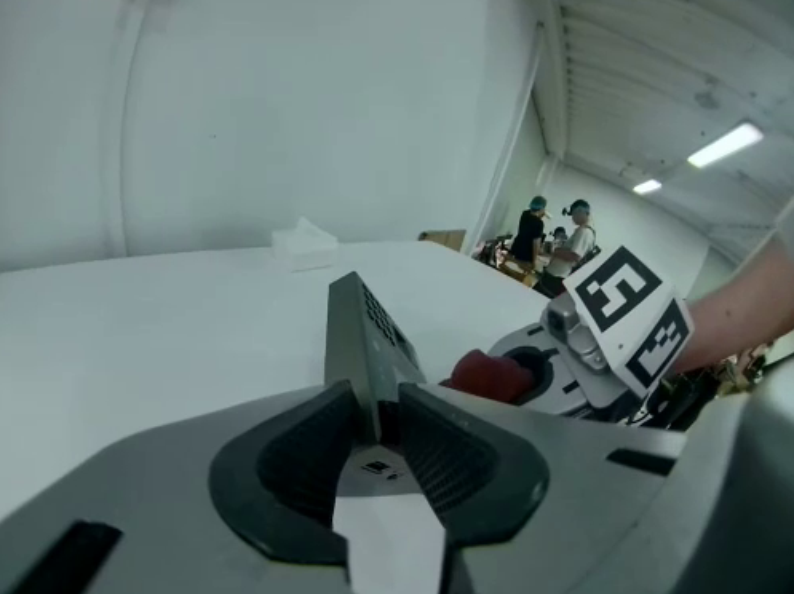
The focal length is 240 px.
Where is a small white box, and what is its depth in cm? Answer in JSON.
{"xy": [299, 248], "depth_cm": 40.5}
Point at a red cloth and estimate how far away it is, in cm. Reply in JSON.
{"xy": [488, 376], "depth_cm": 16.4}
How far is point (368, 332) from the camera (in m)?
0.142
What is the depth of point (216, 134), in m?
0.372
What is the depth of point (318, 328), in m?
0.312
